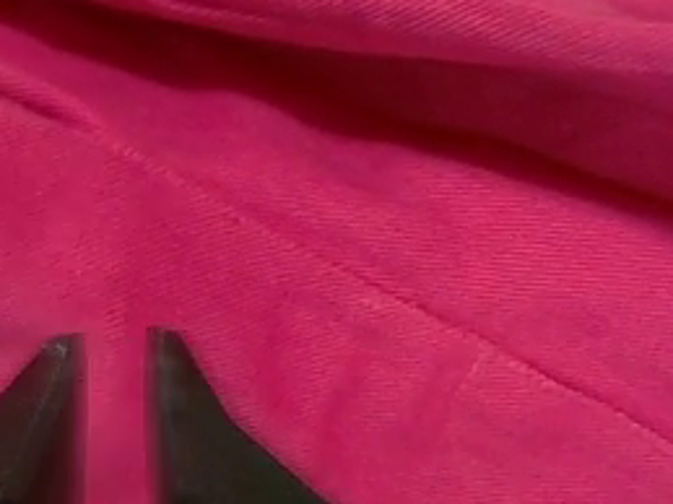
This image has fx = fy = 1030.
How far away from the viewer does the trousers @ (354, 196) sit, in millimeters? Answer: 249 mm
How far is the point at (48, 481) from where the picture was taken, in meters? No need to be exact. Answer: 0.10 m
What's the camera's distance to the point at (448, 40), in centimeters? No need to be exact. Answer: 21 cm
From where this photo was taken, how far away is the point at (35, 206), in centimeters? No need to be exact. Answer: 19 cm
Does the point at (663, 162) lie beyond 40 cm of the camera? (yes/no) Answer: no
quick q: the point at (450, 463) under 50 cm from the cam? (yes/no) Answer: yes
